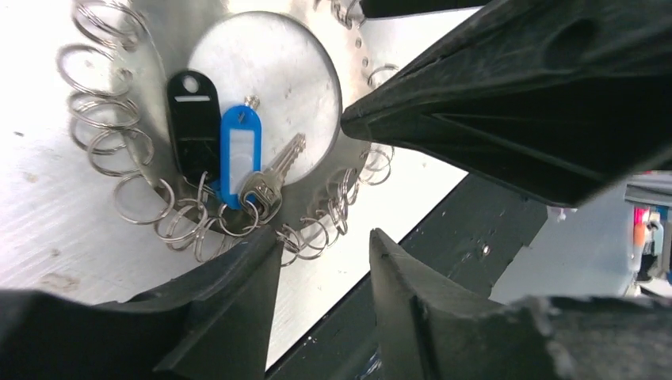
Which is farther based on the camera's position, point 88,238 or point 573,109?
point 88,238

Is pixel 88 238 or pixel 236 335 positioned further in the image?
pixel 88 238

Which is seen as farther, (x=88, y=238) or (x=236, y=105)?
(x=236, y=105)

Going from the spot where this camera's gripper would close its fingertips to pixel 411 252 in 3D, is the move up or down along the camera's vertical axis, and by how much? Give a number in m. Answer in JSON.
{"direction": "down", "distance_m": 0.027}

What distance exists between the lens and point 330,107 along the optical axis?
197mm

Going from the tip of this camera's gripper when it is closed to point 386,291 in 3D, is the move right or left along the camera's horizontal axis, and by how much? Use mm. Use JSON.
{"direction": "right", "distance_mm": 20}

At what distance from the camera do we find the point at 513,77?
6.9 cm

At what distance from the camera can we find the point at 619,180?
8.3 cm

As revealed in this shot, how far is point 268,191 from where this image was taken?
0.577 ft

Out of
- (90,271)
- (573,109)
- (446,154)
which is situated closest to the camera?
(573,109)

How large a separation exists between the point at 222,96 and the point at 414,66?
0.324 feet

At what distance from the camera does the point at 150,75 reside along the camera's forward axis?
0.140 m

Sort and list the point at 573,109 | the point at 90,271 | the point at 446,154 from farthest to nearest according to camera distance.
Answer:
the point at 90,271, the point at 446,154, the point at 573,109

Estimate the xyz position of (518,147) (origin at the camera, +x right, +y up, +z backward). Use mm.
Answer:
(52, 13, -97)

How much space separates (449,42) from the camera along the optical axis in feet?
0.274

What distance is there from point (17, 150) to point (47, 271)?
0.046 m

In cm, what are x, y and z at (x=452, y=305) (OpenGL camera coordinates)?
(2.3, -2.2, -6.7)

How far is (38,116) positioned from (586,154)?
0.574 feet

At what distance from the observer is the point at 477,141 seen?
4.32 inches

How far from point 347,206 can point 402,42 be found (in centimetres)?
11.4

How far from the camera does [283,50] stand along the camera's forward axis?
0.573 feet

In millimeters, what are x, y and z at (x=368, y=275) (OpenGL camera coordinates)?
(24, -56, -237)

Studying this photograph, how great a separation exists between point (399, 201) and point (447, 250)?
0.258 ft

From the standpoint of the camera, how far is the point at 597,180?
0.291ft

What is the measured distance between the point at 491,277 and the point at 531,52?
0.320 m

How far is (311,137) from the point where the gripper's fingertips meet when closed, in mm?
65

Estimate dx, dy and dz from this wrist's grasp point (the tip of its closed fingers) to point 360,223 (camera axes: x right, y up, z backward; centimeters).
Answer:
(2.3, -0.2, -7.6)
